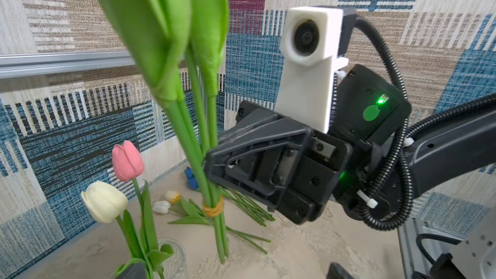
### Sweeping your eyes across from the left edge, would the pink tulip at pixel (127, 164) be seen before or after the midpoint?
Before

### Quick one, camera's view: which side of the pink tulip at pixel (127, 164) is farther from the gripper, left or right?
Left

